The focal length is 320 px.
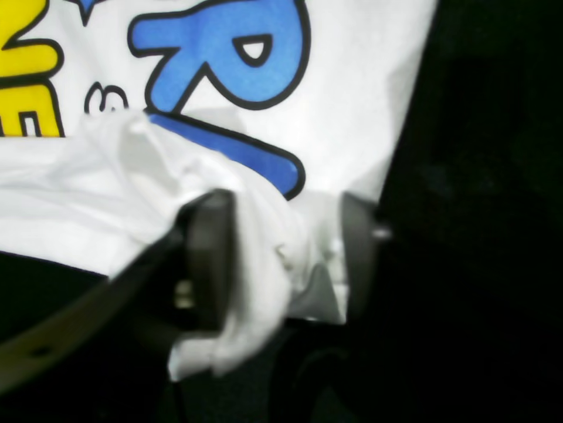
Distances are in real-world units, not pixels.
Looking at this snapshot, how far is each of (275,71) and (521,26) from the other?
0.092m

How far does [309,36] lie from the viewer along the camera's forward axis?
11.2cm

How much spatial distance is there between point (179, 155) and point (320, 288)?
7.4cm

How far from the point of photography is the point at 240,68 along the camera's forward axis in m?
0.119

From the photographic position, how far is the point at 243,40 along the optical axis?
0.383 ft

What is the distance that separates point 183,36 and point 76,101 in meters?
0.055

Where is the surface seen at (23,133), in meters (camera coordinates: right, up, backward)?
(-0.114, 0.035, -0.143)

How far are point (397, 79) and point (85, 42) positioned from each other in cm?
12.3

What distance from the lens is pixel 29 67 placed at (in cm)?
13.8

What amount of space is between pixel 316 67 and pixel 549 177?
3.87 inches

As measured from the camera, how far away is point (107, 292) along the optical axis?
68mm

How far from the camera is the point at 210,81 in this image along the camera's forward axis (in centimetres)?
12.2

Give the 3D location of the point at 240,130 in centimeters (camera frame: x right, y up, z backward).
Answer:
(-1.6, 3.1, -12.2)

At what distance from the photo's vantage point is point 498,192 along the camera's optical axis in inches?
4.94

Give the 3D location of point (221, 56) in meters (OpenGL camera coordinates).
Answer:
(-0.022, 0.057, -0.119)

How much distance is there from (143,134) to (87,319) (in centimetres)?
8.6

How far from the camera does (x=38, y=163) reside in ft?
0.465

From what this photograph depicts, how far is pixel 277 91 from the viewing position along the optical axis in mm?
118
